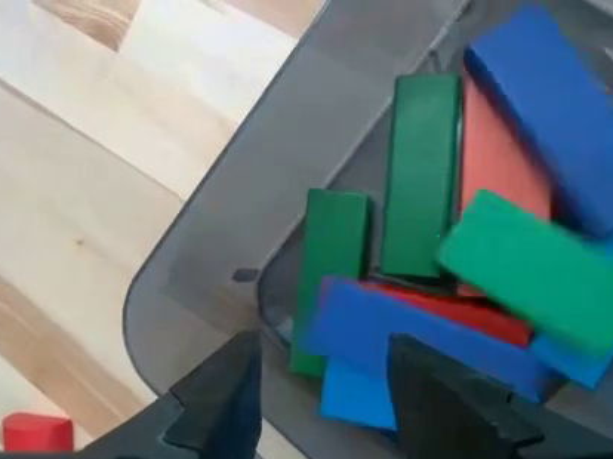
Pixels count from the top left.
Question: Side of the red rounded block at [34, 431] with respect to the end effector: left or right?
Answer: left

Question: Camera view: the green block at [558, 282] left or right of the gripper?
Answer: right

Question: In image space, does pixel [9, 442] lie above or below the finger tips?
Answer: below

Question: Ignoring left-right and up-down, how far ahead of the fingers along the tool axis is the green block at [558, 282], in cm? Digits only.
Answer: 4.7

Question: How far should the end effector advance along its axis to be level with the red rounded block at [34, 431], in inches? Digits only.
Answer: 4.0

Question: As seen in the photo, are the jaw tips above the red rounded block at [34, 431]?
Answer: yes

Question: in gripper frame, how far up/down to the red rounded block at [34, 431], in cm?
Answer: 10.6 down

